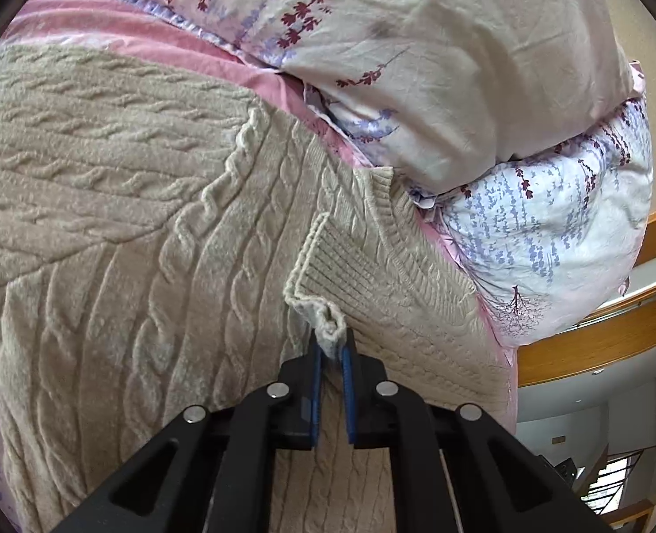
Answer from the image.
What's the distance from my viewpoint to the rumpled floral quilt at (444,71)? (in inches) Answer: 4.9 inches
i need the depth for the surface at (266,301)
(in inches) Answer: 4.2 inches
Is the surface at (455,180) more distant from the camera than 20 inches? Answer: No
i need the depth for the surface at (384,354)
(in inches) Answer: 6.0 inches
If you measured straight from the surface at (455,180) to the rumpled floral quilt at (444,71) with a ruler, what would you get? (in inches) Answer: 4.5 inches
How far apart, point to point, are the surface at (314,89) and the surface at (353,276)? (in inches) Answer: 5.6 inches
